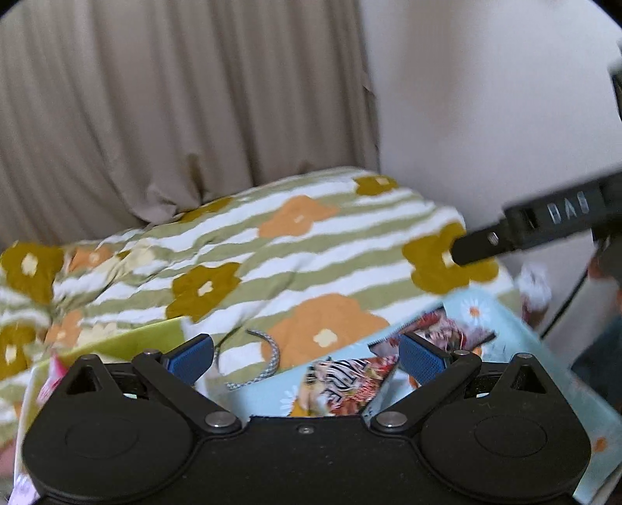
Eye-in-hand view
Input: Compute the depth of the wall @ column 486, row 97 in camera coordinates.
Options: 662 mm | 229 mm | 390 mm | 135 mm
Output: 662 mm
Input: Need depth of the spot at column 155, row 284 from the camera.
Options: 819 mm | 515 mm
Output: 819 mm
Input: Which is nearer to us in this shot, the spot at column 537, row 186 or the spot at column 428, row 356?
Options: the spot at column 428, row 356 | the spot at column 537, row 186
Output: the spot at column 428, row 356
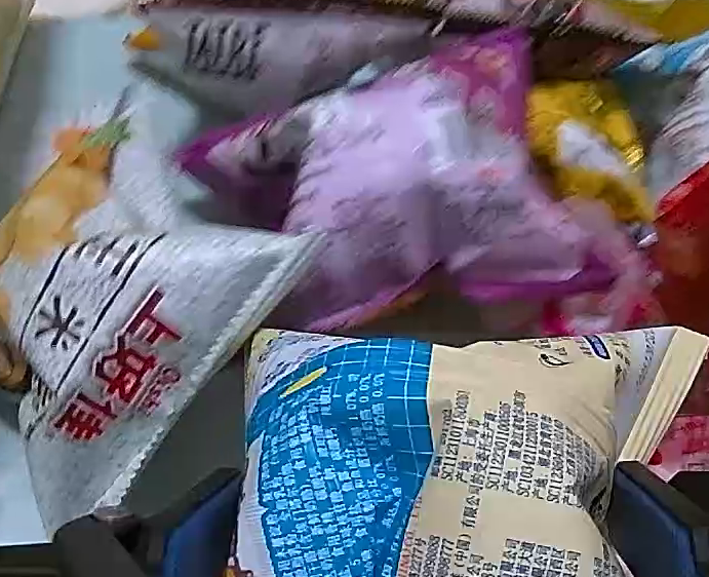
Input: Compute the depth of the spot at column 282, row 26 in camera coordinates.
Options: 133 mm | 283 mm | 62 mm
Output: 283 mm
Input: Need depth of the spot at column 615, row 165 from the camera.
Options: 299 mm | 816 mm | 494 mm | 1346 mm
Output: 299 mm
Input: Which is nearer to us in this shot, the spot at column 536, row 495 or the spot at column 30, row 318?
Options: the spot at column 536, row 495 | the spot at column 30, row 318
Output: the spot at column 536, row 495
